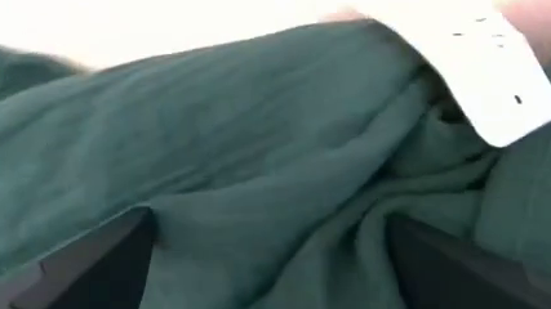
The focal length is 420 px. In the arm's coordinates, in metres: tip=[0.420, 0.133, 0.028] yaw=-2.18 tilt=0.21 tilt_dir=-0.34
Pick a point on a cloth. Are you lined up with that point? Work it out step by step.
Cloth: pixel (283, 135)
Going straight down, the gripper lands at: (274, 233)
Offset right in the picture ≈ 0.002 m
Offset up in the picture ≈ 0.026 m
Picture right, in the arm's axes = (cos(yaw), sin(yaw)) = (cos(-2.18), sin(-2.18)) = (-0.572, -0.820)
Picture up, in the arm's axes = (-sin(yaw), cos(yaw)) = (0.820, -0.572)
Move = offset right × picture right + offset up × picture up = 0.002 × (-0.572, -0.820) + 0.026 × (0.820, -0.572) = (0.020, -0.017) m
Goal = tip + move = (0.420, 0.133) + (0.020, -0.017) = (0.440, 0.116) m
Distance to move = √(0.020² + (-0.017)²) = 0.026 m
Lined up (within 0.02 m)? 0.026 ≥ 0.02, so no
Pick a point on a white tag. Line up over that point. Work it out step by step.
White tag: pixel (472, 46)
Going straight down, the gripper lands at: (274, 233)
Offset right in the picture ≈ 0.046 m
Offset up in the picture ≈ 0.046 m
Picture right, in the arm's axes = (cos(yaw), sin(yaw)) = (cos(-2.18), sin(-2.18)) = (-0.572, -0.820)
Picture up, in the arm's axes = (-sin(yaw), cos(yaw)) = (0.820, -0.572)
Move = offset right × picture right + offset up × picture up = 0.046 × (-0.572, -0.820) + 0.046 × (0.820, -0.572) = (0.011, -0.064) m
Goal = tip + move = (0.420, 0.133) + (0.011, -0.064) = (0.431, 0.069) m
Distance to move = √(0.011² + (-0.064)²) = 0.065 m
Lined up before the move (within 0.02 m)? 0.065 ≥ 0.02, so no
